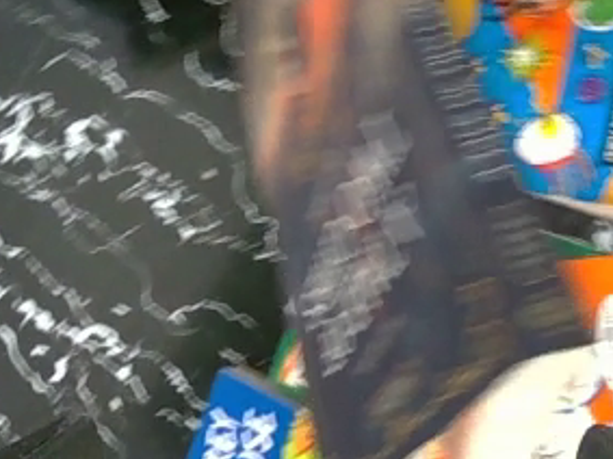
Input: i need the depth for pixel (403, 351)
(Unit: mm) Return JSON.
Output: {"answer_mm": 221}
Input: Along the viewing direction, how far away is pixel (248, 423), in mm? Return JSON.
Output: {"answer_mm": 460}
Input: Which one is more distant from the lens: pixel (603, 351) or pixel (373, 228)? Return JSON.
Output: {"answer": "pixel (603, 351)"}
